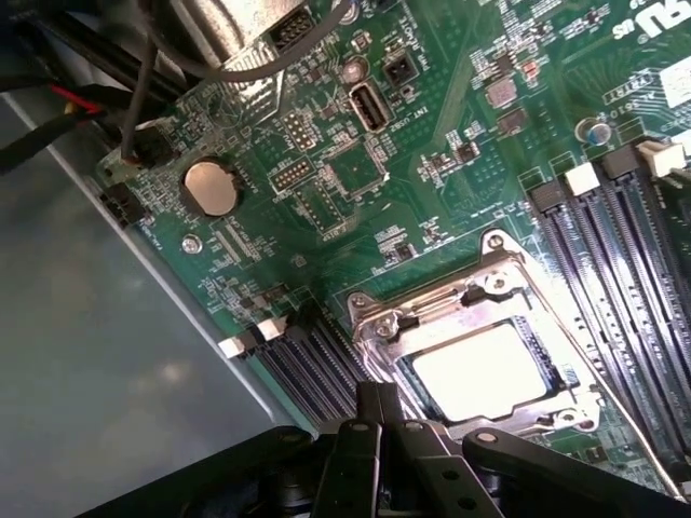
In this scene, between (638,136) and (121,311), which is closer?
(638,136)

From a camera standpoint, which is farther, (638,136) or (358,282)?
(358,282)

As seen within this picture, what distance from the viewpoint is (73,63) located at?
160mm

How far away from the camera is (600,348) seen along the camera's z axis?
0.525ft

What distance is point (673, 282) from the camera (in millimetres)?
142

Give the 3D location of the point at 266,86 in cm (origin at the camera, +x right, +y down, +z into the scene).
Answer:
(-2.6, -5.8, 13.9)

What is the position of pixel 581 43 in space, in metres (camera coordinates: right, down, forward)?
(0.067, -0.063, 0.119)

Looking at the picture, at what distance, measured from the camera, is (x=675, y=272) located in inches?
5.53

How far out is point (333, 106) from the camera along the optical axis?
5.44 inches

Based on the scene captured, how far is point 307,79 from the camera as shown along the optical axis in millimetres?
136

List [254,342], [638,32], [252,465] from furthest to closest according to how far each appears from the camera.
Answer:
[254,342]
[638,32]
[252,465]

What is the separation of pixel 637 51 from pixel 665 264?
68 mm

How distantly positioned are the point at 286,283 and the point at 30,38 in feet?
0.428

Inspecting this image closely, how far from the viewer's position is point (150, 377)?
151 mm

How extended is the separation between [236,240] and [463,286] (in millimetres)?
88

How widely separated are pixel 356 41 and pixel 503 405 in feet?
0.481

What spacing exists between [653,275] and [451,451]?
0.325 ft

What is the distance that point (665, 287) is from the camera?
14.4 centimetres

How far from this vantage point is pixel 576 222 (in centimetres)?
13.8

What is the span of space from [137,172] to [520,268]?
146mm

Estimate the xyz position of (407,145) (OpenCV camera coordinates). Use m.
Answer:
(0.021, -0.039, 0.140)

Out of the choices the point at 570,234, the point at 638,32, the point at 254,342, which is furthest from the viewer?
the point at 254,342

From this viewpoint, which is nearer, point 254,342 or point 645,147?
point 645,147
